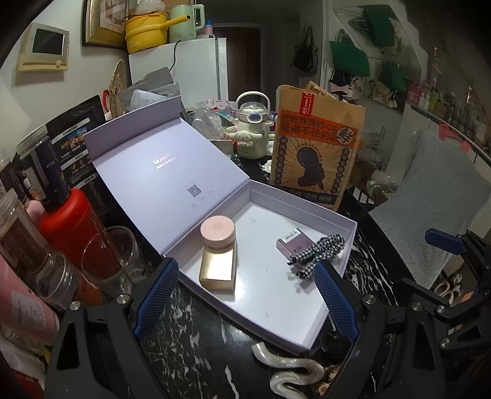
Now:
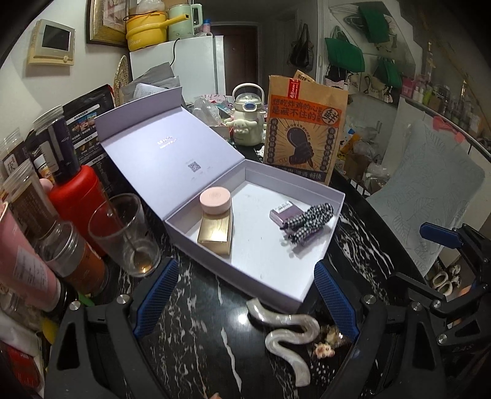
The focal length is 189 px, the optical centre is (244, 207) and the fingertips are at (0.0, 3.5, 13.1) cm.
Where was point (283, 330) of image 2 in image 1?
[288, 372]
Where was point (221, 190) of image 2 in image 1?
[224, 219]
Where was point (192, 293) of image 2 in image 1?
[194, 330]
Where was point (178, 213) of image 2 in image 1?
[178, 245]
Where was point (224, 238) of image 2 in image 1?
[228, 275]
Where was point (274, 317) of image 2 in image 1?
[280, 361]
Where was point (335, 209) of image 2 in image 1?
[346, 240]
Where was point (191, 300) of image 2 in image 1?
[193, 338]
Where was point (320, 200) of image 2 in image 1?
[330, 228]
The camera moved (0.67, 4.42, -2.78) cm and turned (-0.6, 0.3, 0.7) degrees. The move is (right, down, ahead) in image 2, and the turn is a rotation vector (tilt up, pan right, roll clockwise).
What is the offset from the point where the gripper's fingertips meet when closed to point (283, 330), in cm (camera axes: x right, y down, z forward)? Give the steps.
In image 1: (288, 372)
Lens distortion: too large to triangulate
Depth: about 17.4 cm
Right of the camera: about 4.3 cm
Down from the camera: about 13.5 cm
From the fingertips = (right, down, depth) - fingertips = (4.3, 13.5, 17.4) - (0.0, 3.5, 13.1) = (4.3, 10.0, 4.3) cm
Would the fingertips close on that exact spot? no
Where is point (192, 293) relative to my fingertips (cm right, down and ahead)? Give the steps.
In image 1: (194, 330)
Lens distortion: too large to triangulate
Depth: about 24.1 cm
Right of the camera: about -7.4 cm
Down from the camera: about 12.1 cm
From the fingertips = (right, down, depth) - fingertips = (-7.4, 12.1, 24.1) - (0.0, 3.5, 13.1) = (-7.4, 8.6, 11.0) cm
Would the fingertips close on that exact spot? no
